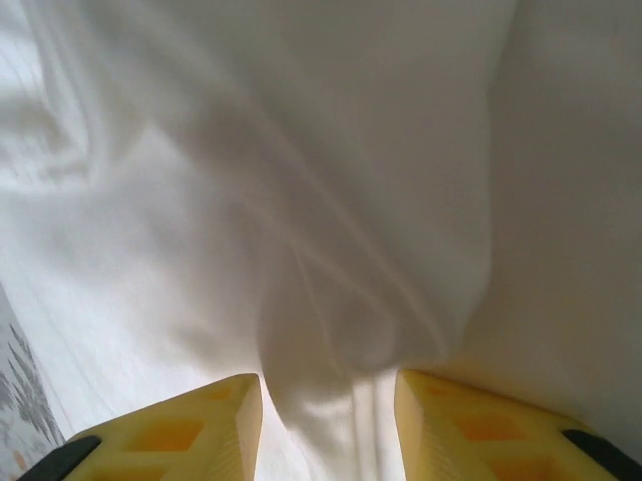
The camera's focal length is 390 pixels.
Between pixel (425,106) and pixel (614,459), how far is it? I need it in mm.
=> ~63 millimetres.
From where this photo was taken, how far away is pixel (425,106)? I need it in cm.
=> ~7.3 centimetres.
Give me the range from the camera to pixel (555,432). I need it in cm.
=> ~6.2 centimetres.
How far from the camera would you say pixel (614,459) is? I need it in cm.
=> ~5.5 centimetres.
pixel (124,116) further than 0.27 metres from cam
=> No.
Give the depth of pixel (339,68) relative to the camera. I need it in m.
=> ~0.079 metres.
